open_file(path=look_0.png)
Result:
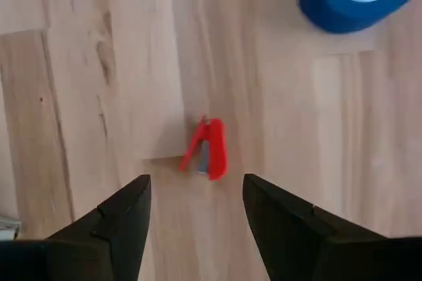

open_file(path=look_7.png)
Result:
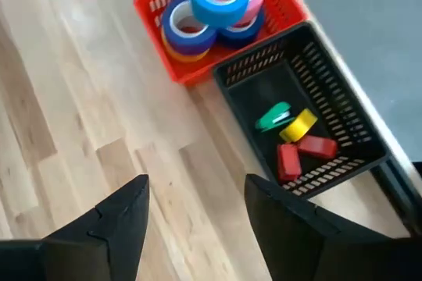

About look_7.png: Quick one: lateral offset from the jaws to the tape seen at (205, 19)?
1.8 centimeters right.
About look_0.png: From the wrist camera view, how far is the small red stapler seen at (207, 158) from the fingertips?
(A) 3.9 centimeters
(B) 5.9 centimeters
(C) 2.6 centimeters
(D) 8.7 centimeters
B
